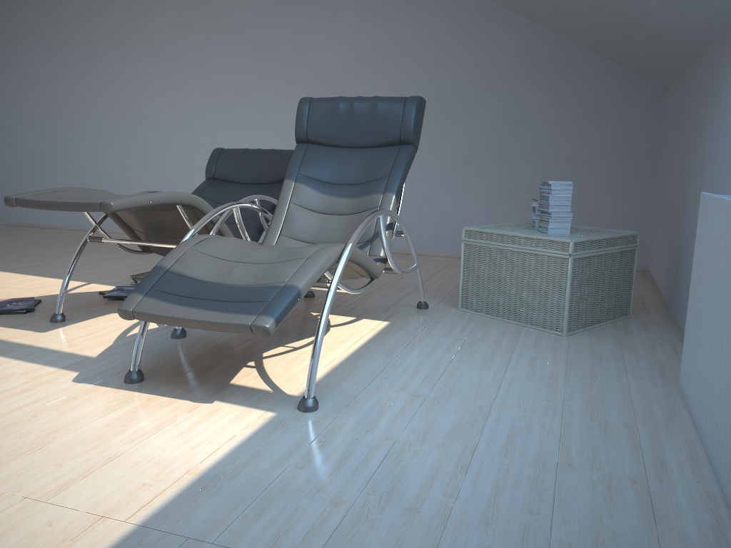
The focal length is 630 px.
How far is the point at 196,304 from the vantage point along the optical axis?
2.28 meters

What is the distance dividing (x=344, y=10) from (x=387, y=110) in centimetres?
289

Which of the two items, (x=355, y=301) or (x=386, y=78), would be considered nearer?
(x=355, y=301)

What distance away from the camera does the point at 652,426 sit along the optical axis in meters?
2.21

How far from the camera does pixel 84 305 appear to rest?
3.78m

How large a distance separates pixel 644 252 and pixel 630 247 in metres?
1.95

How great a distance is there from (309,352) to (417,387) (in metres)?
0.64

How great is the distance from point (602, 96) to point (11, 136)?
6529mm

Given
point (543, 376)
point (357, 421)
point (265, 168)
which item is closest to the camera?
point (357, 421)

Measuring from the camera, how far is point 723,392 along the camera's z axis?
1.87m

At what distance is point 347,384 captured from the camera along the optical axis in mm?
2554

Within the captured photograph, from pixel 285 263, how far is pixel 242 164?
2258 millimetres

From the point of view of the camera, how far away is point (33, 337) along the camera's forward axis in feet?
10.1

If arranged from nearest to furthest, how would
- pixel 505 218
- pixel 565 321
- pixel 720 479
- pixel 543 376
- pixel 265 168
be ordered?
pixel 720 479
pixel 543 376
pixel 565 321
pixel 265 168
pixel 505 218

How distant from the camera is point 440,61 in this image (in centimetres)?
571

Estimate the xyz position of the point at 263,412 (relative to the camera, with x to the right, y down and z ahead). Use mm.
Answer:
(-363, 493, 2259)

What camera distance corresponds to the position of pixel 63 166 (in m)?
7.28

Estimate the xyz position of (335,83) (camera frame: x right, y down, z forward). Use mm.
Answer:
(-284, -1829, 6064)

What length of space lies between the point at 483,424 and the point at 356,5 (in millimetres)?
4787

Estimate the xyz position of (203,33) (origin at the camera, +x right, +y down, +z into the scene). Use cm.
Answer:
(-165, -245, 643)

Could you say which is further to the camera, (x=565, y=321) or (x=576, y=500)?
(x=565, y=321)

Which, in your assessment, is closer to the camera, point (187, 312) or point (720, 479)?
point (720, 479)

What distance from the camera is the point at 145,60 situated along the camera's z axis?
22.0 ft
